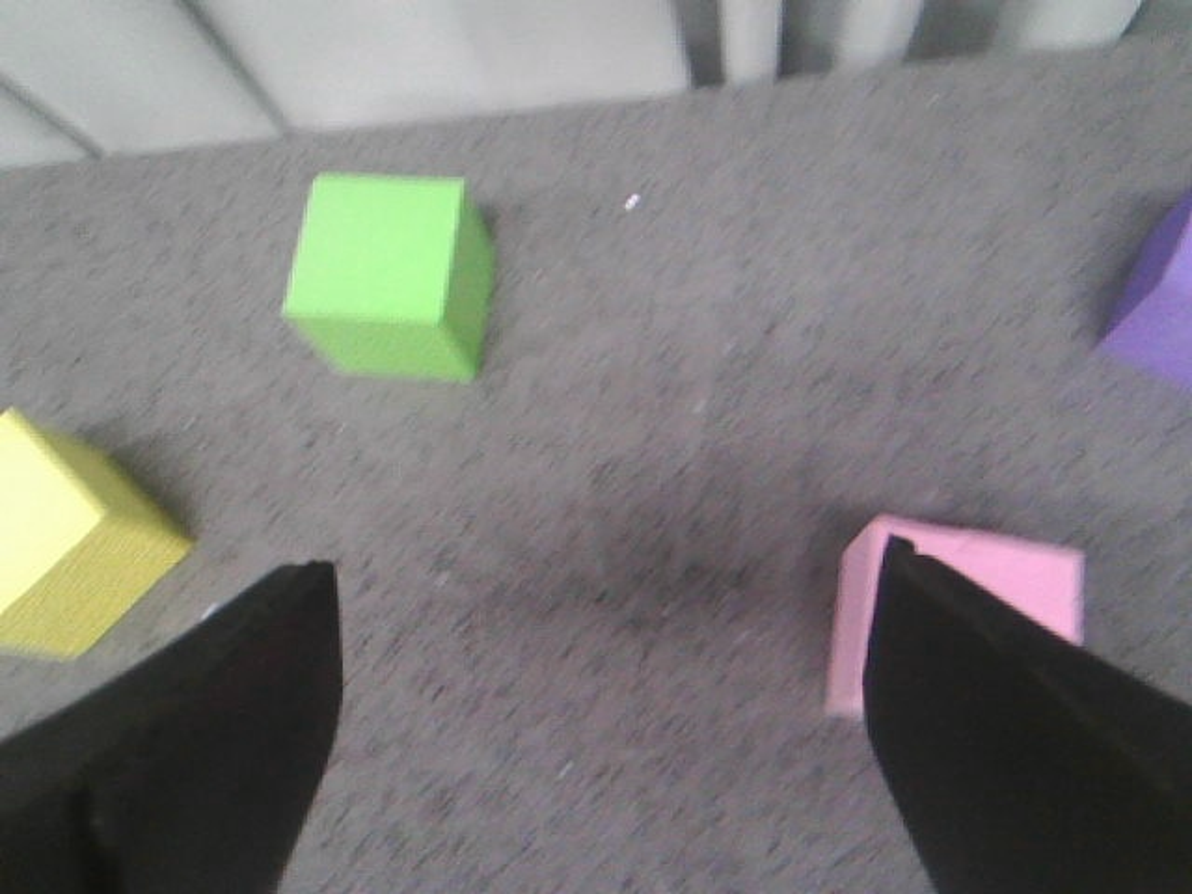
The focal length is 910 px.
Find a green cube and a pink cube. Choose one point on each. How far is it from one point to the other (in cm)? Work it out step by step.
Green cube: at (388, 274), depth ≈ 34.2 cm
Pink cube: at (1021, 582), depth ≈ 28.5 cm
Difference in the image plane ≈ 23.4 cm
Depth difference = 34.2 - 28.5 = 5.7 cm
Straight-line distance = √(difference in the image plane² + depth difference²) = √(23.4² + 5.7²) = 24.1 cm
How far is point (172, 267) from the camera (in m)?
0.42
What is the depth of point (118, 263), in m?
0.42
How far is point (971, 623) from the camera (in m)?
0.09
